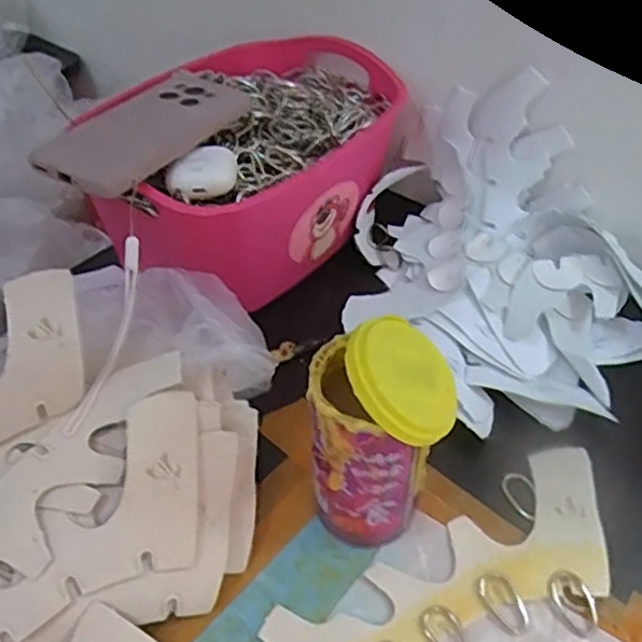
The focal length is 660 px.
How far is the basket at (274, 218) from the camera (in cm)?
56.4
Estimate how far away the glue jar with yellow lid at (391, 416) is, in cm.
35.9
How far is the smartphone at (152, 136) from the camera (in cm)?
47.6
